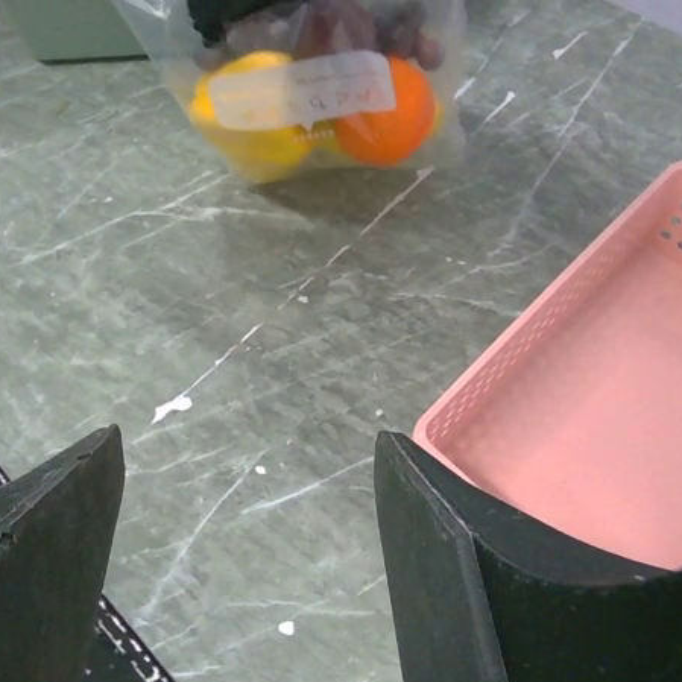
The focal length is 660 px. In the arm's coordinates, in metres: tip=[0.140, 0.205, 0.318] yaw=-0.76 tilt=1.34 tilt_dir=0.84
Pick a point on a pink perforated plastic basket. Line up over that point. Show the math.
Pink perforated plastic basket: at (676, 413)
Going straight down, the gripper lands at: (322, 605)
Offset right in the picture ≈ 0.251 m
Offset up in the picture ≈ 0.122 m
Picture right, in the arm's axes = (cos(yaw), sin(yaw)) = (cos(-0.76), sin(-0.76)) = (0.725, -0.689)
Picture up, in the arm's axes = (-sin(yaw), cos(yaw)) = (0.689, 0.725)
Move = offset right * picture right + offset up * picture up = 0.251 * (0.725, -0.689) + 0.122 * (0.689, 0.725) = (0.266, -0.084) m
Goal = tip + move = (0.140, 0.205) + (0.266, -0.084) = (0.406, 0.121) m
Distance to move = sqrt(0.266^2 + (-0.084)^2) = 0.279 m
Lined up before the move (within 0.02 m)? 0.279 >= 0.02, so no
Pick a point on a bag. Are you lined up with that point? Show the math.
Bag: at (313, 82)
Going straight down, the gripper lands at: (322, 605)
Offset right in the picture ≈ 0.012 m
Offset up in the picture ≈ 0.307 m
Picture right, in the arm's axes = (cos(yaw), sin(yaw)) = (cos(-0.76), sin(-0.76)) = (0.725, -0.689)
Picture up, in the arm's axes = (-sin(yaw), cos(yaw)) = (0.689, 0.725)
Move = offset right * picture right + offset up * picture up = 0.012 * (0.725, -0.689) + 0.307 * (0.689, 0.725) = (0.220, 0.214) m
Goal = tip + move = (0.140, 0.205) + (0.220, 0.214) = (0.360, 0.419) m
Distance to move = sqrt(0.220^2 + 0.214^2) = 0.307 m
Lined up (within 0.02 m)? 0.307 >= 0.02, so no
